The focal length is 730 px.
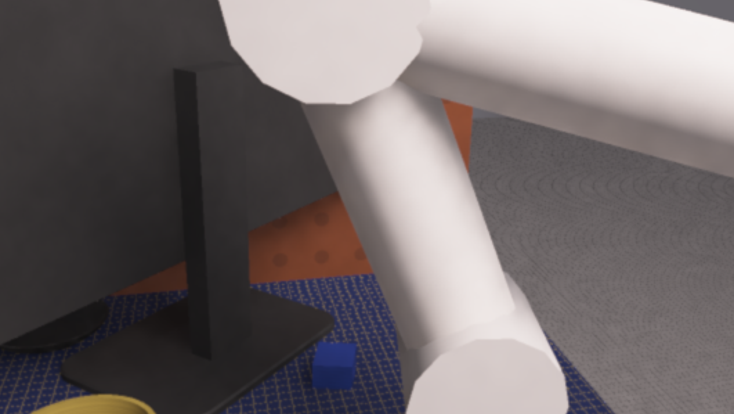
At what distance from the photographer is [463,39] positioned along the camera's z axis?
339 mm

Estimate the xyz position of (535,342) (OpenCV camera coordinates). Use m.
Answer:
(0.098, 0.079, 0.414)

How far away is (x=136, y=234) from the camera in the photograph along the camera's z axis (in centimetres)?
63.2

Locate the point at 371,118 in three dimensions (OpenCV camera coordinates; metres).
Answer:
(0.003, -0.045, 0.374)

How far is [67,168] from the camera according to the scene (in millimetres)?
564

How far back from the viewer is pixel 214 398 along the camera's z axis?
65.0 centimetres

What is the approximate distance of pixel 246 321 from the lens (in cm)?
73.7

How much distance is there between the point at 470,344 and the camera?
40.5cm

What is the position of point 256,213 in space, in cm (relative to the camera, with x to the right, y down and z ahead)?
(-11.0, 0.7, 75.7)

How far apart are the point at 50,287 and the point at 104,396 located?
5.27 inches

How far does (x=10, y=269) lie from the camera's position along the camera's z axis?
1.785 ft

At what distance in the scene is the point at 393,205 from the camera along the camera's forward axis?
39.2 centimetres

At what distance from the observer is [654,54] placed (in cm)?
31.9
